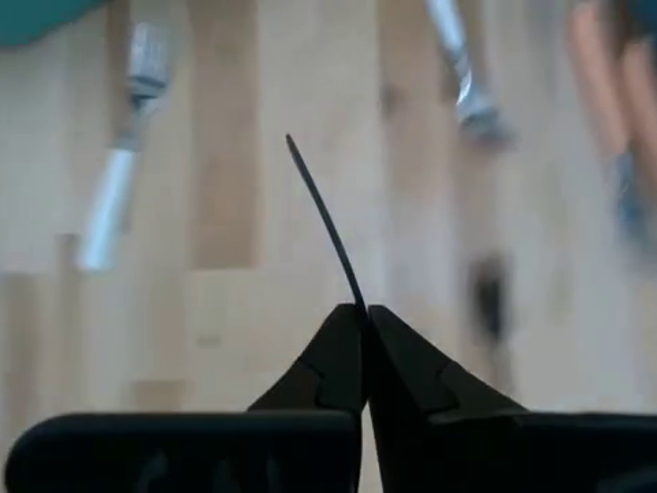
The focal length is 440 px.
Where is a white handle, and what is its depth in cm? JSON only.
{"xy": [111, 200], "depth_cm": 29.4}
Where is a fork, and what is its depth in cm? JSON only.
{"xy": [147, 60], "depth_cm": 30.7}
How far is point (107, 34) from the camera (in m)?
0.309
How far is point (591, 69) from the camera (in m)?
0.317
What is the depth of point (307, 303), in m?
0.298
